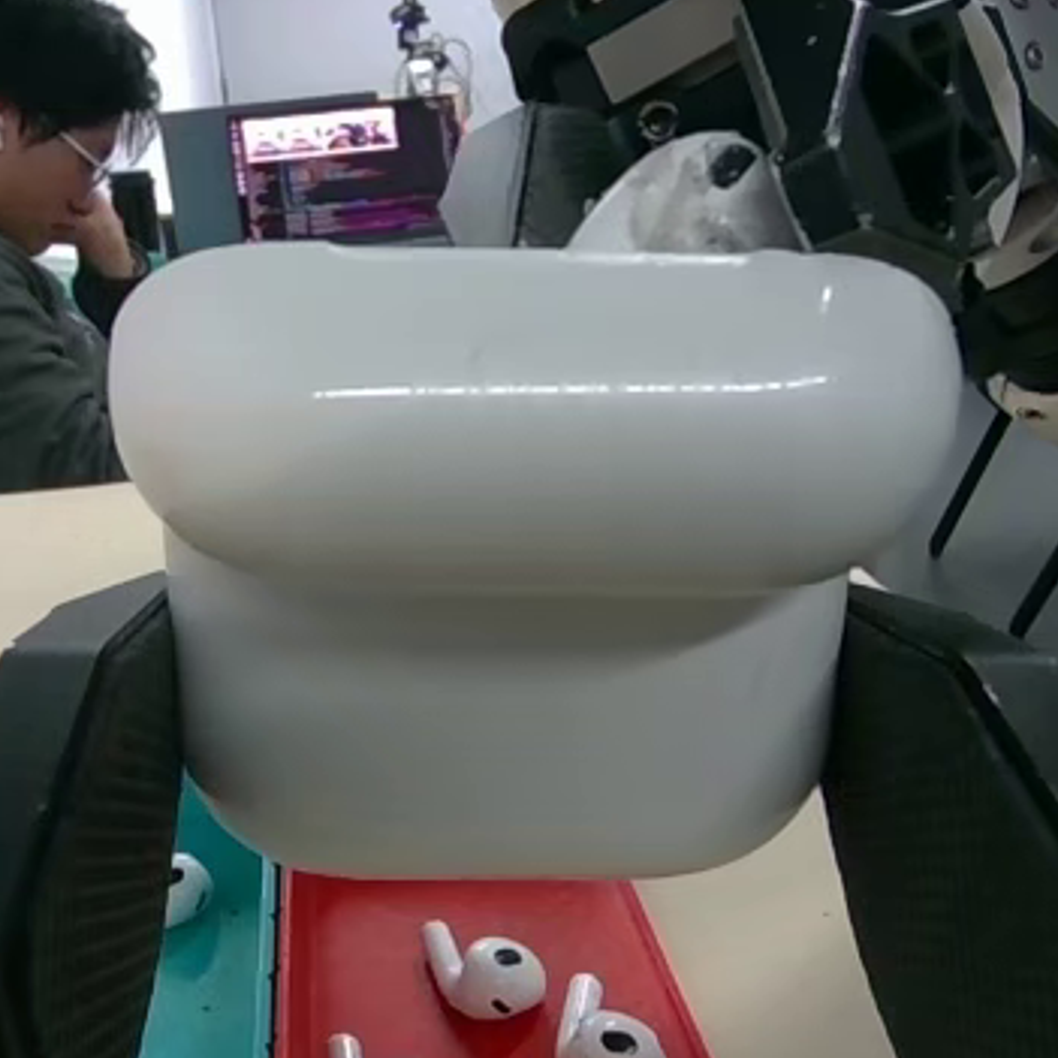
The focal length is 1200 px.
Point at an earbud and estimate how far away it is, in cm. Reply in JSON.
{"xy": [495, 981], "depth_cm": 24.8}
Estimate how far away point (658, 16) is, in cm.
15.3
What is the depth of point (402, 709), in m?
0.087
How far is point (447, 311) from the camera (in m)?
0.078
